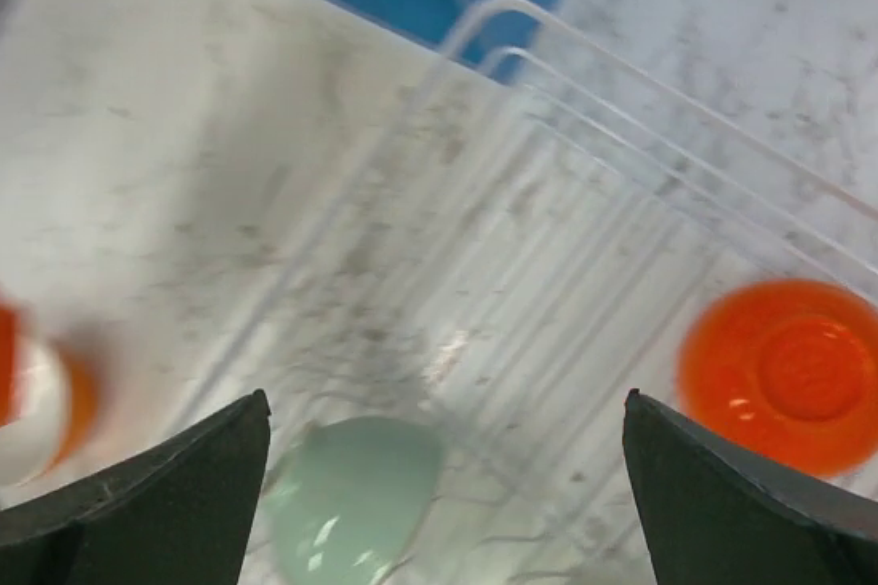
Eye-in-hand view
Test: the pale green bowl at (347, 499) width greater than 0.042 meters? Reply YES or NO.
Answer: YES
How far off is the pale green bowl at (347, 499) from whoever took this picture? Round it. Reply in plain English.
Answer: It's 0.30 meters away.
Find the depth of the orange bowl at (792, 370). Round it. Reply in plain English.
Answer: Looks like 0.29 meters.
